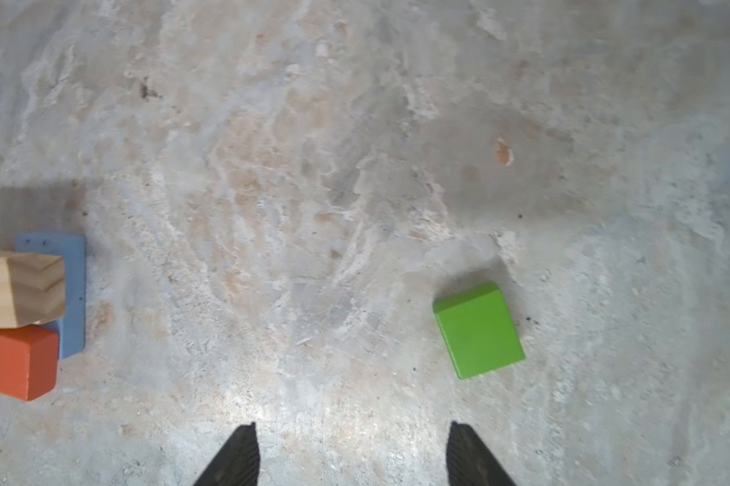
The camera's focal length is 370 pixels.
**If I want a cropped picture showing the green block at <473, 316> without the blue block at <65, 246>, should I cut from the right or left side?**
Left

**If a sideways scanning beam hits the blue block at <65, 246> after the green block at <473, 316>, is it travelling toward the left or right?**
Left

